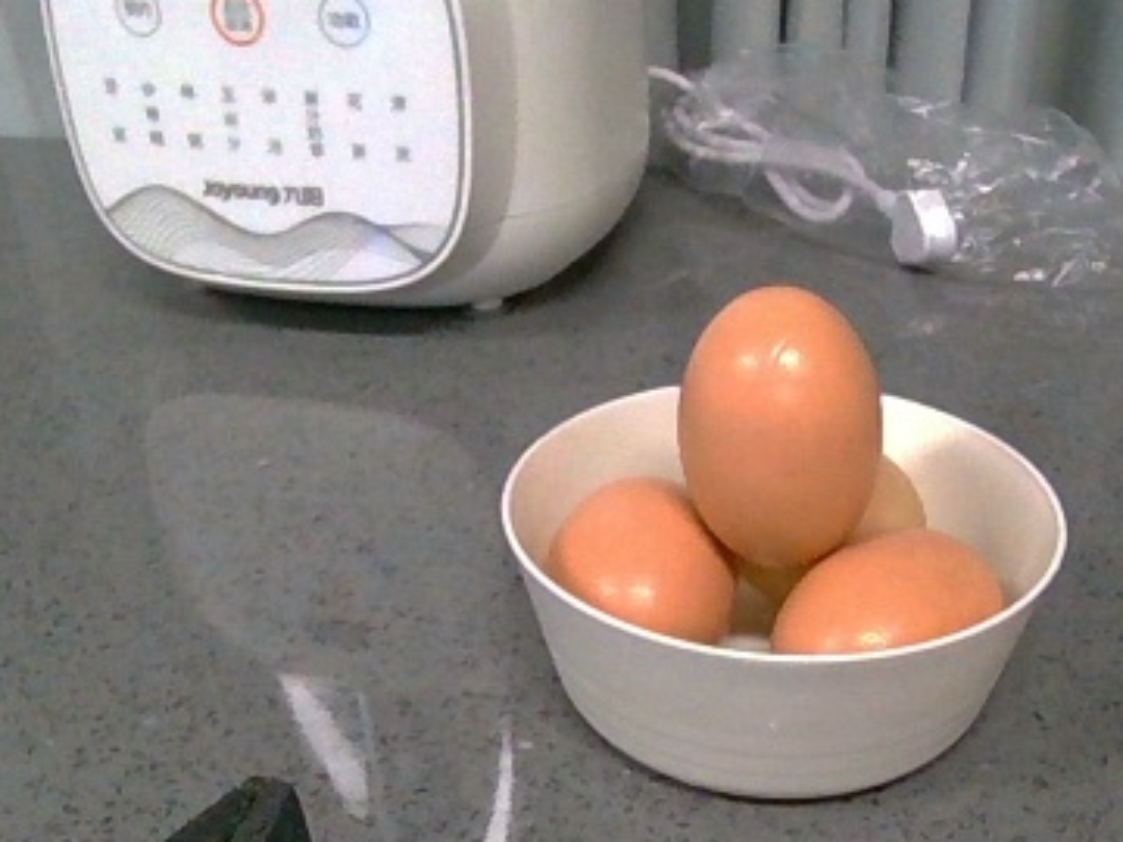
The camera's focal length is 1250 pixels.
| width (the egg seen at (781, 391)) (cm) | 4.1 |
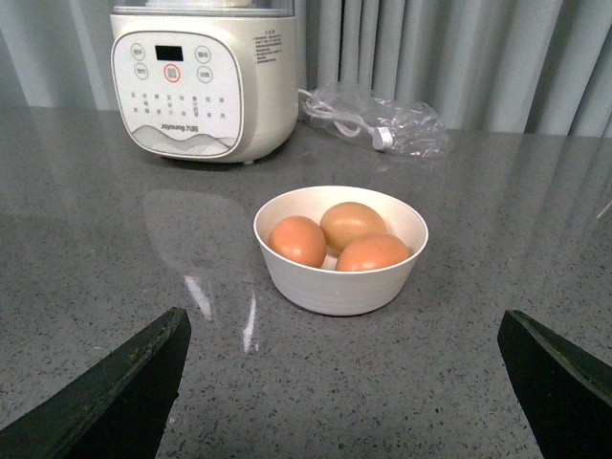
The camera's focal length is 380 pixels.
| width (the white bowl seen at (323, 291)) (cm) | 10.5 |
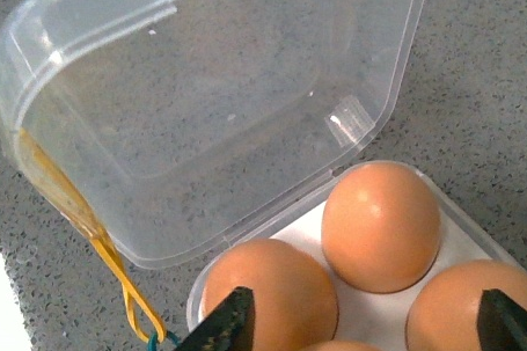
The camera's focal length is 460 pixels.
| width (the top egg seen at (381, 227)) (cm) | 4.0 |
